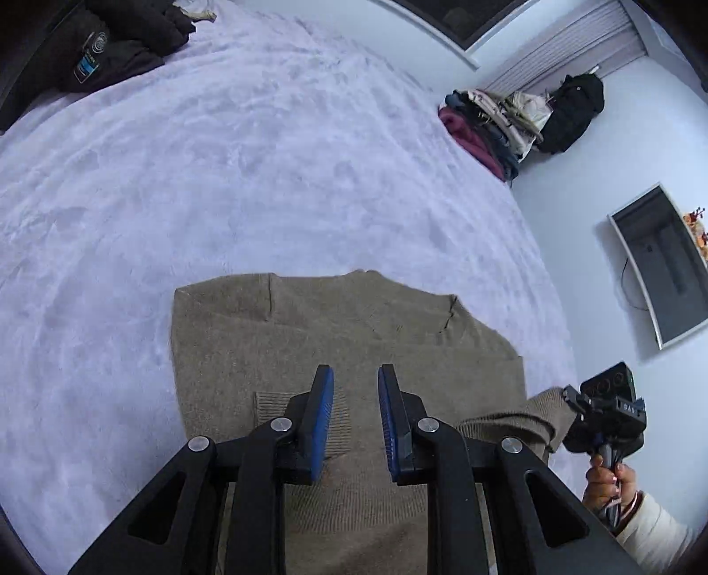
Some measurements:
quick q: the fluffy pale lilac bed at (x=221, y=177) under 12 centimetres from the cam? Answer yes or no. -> no
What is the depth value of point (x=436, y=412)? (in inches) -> 10.4 inches
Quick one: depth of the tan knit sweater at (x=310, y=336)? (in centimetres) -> 22.9 centimetres
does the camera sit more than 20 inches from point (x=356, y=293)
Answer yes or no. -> no
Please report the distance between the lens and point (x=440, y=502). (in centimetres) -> 5.0 centimetres
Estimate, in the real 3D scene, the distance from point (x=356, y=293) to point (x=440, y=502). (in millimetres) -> 228 millimetres
